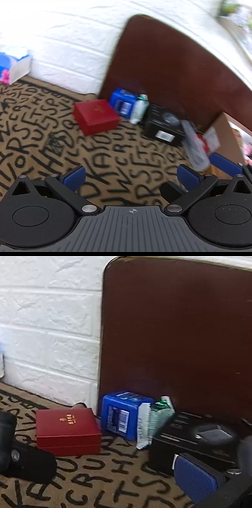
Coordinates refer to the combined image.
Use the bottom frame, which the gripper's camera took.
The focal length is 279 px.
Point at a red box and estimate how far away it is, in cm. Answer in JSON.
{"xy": [68, 431], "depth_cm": 34.7}
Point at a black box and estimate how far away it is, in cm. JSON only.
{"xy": [197, 445], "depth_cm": 29.3}
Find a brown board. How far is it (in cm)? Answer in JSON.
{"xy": [226, 341], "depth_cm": 32.0}
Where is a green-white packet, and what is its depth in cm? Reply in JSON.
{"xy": [154, 419], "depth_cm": 36.0}
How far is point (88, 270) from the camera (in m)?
0.416
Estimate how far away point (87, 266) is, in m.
0.413
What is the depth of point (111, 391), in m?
0.449
